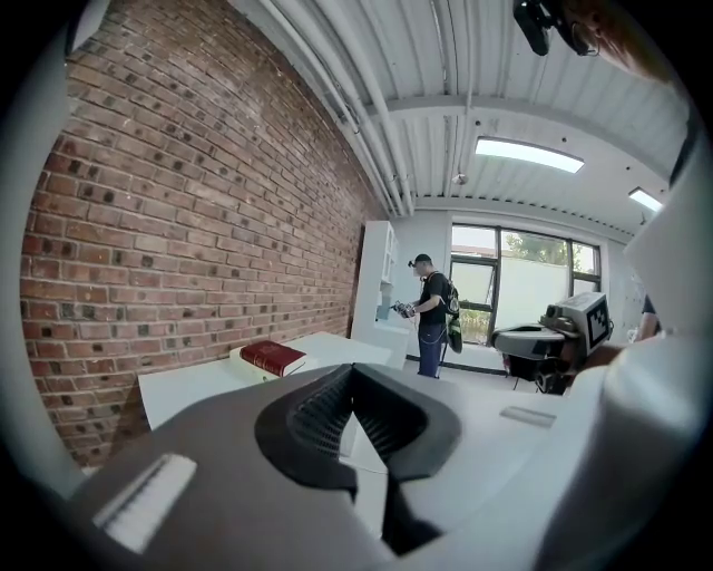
The surface at (x=289, y=366) is how far from the camera, in m? Answer: 0.52 meters
What's the depth to the surface at (x=409, y=180), in m? Answer: 2.32 meters
For this image, is the camera closer to the surface at (x=261, y=190) or not, when compared with the surface at (x=383, y=280)? Answer: yes
What's the distance from my viewpoint to the surface at (x=292, y=161), in m? Answer: 0.83 meters
Please give distance of the surface at (x=409, y=180) from the surface at (x=383, y=280). [m] Answer: 1.76 meters
What's the distance from my viewpoint to the surface at (x=413, y=254), in m? Answer: 2.86 meters
distance from camera to the surface at (x=484, y=245), in m? Answer: 2.63 meters
